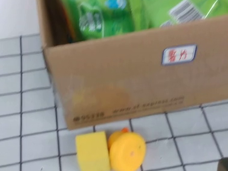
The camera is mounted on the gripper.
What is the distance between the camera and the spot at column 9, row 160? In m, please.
0.456 m or so.
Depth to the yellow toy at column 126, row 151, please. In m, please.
0.414 m or so.
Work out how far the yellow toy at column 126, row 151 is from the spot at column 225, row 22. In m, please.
The distance is about 0.175 m.
